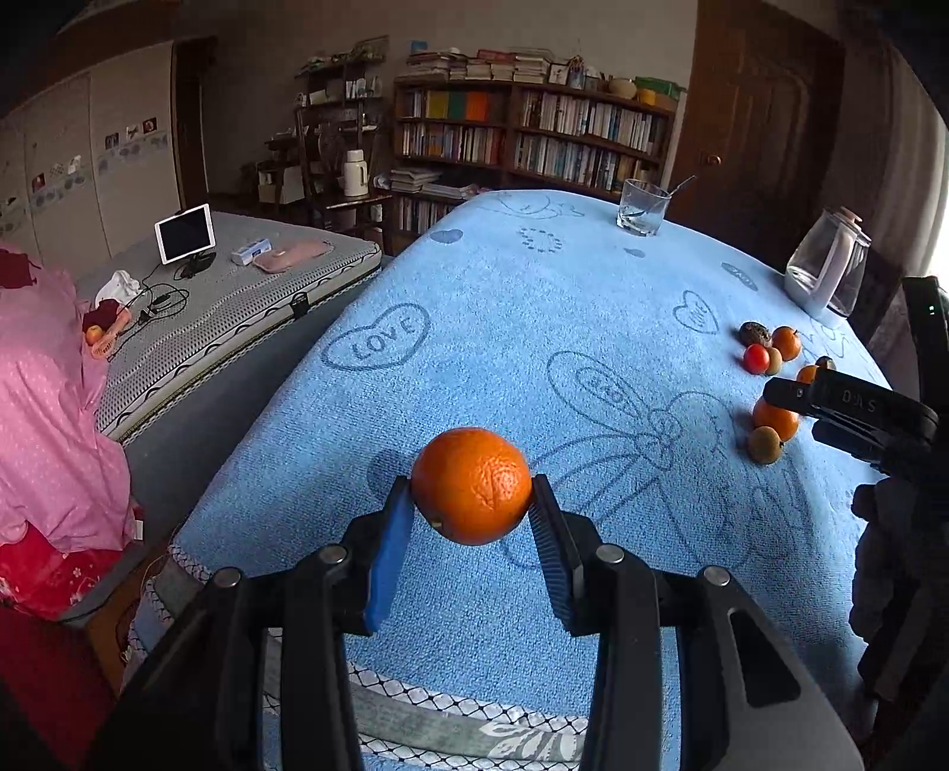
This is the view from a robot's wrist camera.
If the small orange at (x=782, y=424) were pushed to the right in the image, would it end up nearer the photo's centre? No
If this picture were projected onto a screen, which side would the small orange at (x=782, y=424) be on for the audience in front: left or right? Right
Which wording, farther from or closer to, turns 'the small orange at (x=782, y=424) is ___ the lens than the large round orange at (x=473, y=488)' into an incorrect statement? Closer to
